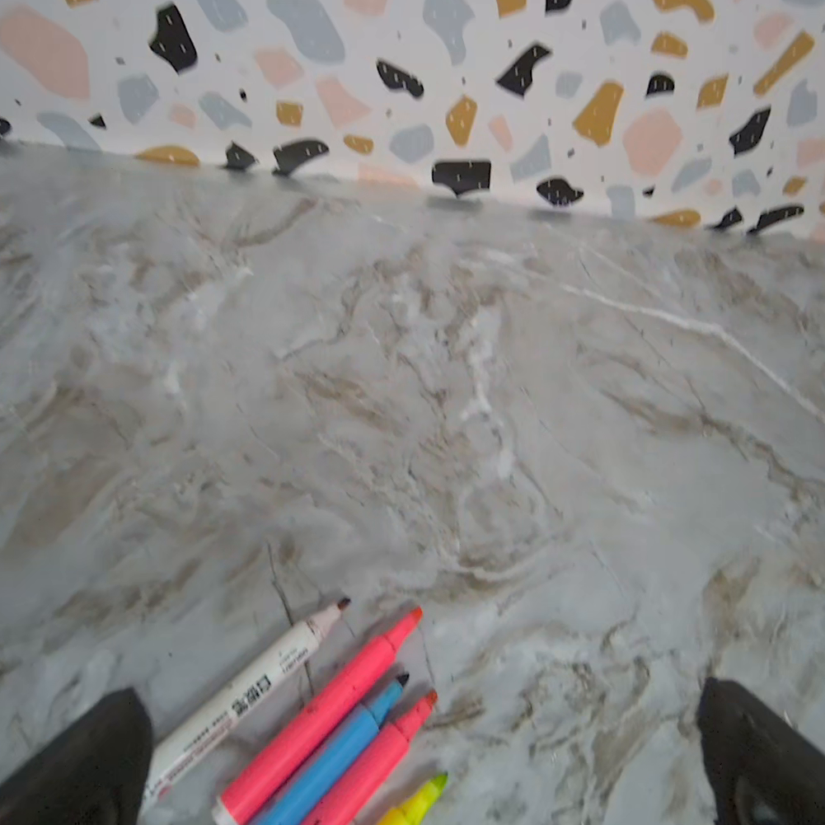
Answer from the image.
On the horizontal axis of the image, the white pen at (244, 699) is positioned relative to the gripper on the left.
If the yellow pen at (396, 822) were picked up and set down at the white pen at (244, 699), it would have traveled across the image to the left.
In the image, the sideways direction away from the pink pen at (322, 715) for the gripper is right.
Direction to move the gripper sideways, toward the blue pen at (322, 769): left.
